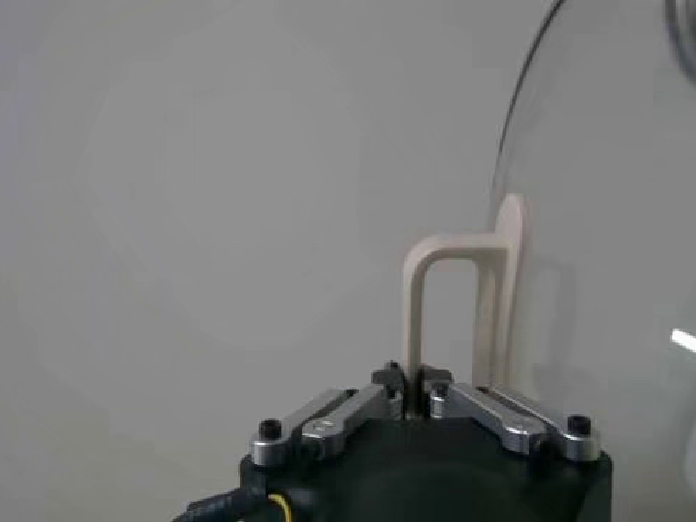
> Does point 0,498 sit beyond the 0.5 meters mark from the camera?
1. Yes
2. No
1.
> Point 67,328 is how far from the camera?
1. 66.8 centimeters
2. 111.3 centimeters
1.
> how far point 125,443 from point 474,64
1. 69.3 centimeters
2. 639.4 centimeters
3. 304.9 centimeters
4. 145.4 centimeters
1.
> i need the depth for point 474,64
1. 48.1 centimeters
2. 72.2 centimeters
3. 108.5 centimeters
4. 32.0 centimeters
1.
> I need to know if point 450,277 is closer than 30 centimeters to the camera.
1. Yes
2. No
2.
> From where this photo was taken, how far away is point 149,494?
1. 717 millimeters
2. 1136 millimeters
1.
